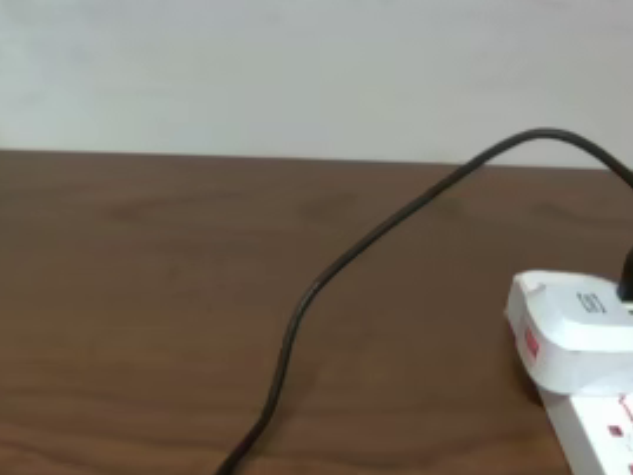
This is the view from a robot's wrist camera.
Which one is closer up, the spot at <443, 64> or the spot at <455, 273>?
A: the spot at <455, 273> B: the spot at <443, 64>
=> A
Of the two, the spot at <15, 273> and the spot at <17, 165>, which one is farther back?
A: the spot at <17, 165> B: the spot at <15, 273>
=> A
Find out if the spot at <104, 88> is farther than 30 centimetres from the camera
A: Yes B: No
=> A
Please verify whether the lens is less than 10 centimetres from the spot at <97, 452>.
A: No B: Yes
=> A
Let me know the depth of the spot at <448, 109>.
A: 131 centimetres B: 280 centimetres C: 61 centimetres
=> C
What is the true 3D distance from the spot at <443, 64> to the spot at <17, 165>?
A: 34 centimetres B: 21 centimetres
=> A
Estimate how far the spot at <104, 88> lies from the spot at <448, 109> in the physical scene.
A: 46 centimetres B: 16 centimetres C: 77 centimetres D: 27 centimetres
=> D
